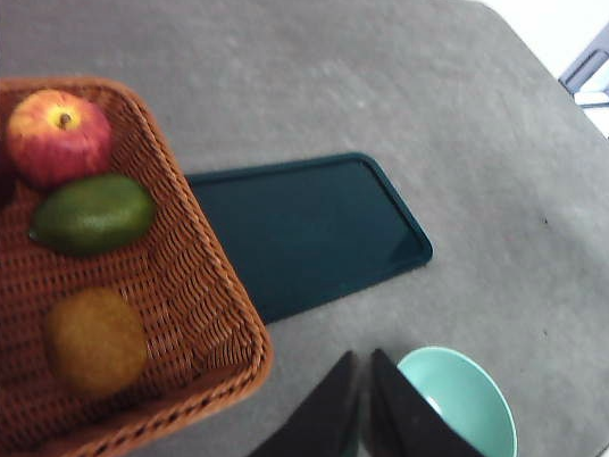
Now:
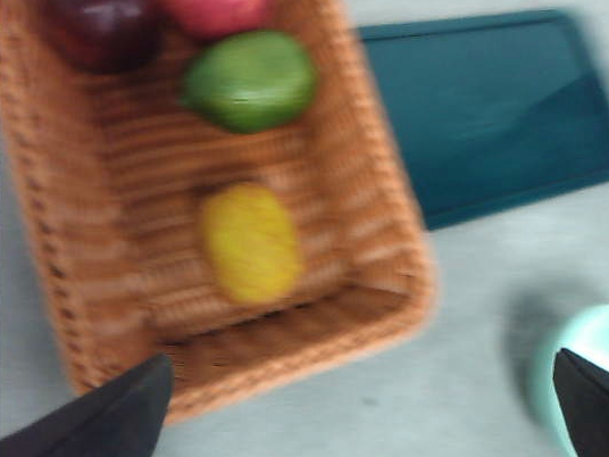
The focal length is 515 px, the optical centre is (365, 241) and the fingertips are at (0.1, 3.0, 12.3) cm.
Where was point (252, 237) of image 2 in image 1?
[99, 326]
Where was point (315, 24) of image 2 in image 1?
[154, 166]
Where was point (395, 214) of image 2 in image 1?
[232, 296]
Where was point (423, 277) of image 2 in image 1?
[258, 342]
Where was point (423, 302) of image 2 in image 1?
[260, 360]
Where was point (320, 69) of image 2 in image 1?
[159, 198]
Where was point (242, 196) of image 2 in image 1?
[88, 295]
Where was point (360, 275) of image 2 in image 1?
[206, 361]
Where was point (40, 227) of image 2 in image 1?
out of view
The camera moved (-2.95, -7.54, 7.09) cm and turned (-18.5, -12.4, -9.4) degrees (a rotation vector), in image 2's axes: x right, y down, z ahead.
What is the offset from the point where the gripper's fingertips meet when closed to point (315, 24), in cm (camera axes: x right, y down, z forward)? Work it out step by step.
Same point in image 1: (154, 166)
Lens distortion: small
Without the rotation = (154, 166) rotated by (18.5, 12.4, 9.4) degrees = (289, -35)
Disparity in y = -35 - 24 = -59 px
Pixels from centre = -35 - 241 = -276 px
Depth = (focal length × move down - pixels from centre × move ahead) / disparity = (515 × (-7.54) - (-276) × 7.09) / (-59) = (-3883.1 - (-1956.84)) / (-59) = -1926.26 / (-59) = 32.6 cm
Right of the camera = (x - centre x) × depth / focal length = (315 - 365) × 32.6 / 515 = -3.2 cm
Down from the camera = (y - centre y) × depth / focal length = (24 - 241) × 32.6 / 515 = -13.7 cm
From the fingertips = (right, down, depth) - fingertips = (-3.2, -13.7, 32.6) - (0.1, 3.0, 12.3) = (-3.3, -16.7, 20.3) cm
Between the fingers? no
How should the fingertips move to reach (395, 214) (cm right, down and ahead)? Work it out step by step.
Same point in image 1: (232, 296)
Lens distortion: small
Without the rotation = (232, 296) rotated by (18.5, 12.4, 9.4) degrees = (352, 115)
Disparity in y = 115 - 214 = -99 px
Pixels from centre = 115 - 241 = -126 px
Depth = (focal length × move down - pixels from centre × move ahead) / disparity = (515 × (-7.54) - (-126) × 7.09) / (-99) = (-3883.1 - (-893.34)) / (-99) = -2989.76 / (-99) = 30.2 cm
Right of the camera = (x - centre x) × depth / focal length = (395 - 365) × 30.2 / 515 = 1.8 cm
Down from the camera = (y - centre y) × depth / focal length = (214 - 241) × 30.2 / 515 = -1.6 cm
From the fingertips = (right, down, depth) - fingertips = (1.8, -1.6, 30.2) - (0.1, 3.0, 12.3) = (1.7, -4.6, 17.9) cm
Between the fingers? no
